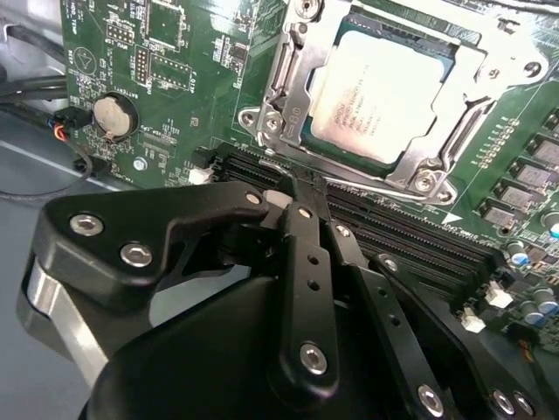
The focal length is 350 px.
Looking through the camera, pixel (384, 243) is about 0.172 m away.
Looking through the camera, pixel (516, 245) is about 0.154 m away.
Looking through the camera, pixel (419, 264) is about 0.172 m away.
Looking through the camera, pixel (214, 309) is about 0.072 m away.
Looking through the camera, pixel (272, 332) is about 0.070 m away.
